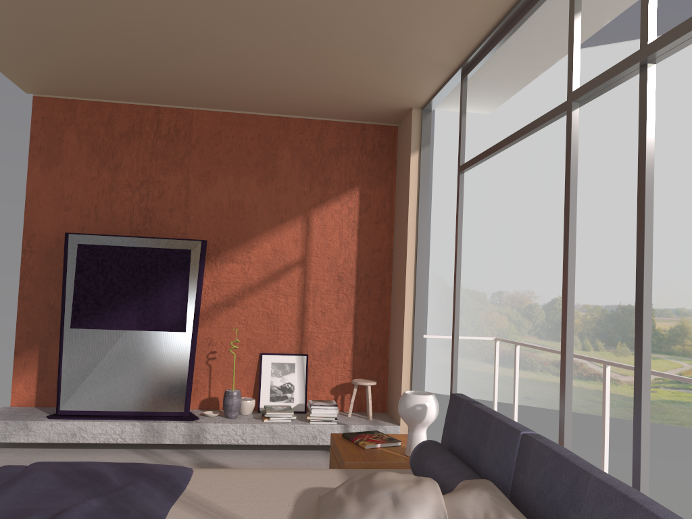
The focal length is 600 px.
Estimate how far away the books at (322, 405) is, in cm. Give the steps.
Edges: (307, 404), (337, 404)
Physical span ~ 27.0 cm
Span in the image = 337 - 307 = 30 px
Distance from the camera = focal length * physical span / span in the image = 600 * 27.0 / 30 = 540.0 cm
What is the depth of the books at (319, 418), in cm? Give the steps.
Edges: (306, 418), (336, 418)
Physical span ~ 27.5 cm
Span in the image = 336 - 306 = 30 px
Distance from the camera = focal length * physical span / span in the image = 600 * 27.5 / 30 = 550.0 cm
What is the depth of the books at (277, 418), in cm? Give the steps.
Edges: (263, 419), (295, 419)
Physical span ~ 29.4 cm
Span in the image = 295 - 263 = 32 px
Distance from the camera = focal length * physical span / span in the image = 600 * 29.4 / 32 = 551.2 cm
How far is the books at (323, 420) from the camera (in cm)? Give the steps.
Edges: (306, 419), (337, 420)
Physical span ~ 27.8 cm
Span in the image = sqrt((337 - 306)**2 + (420 - 419)**2) = 31 px
Distance from the camera = focal length * physical span / span in the image = 600 * 27.8 / 31 = 538.1 cm
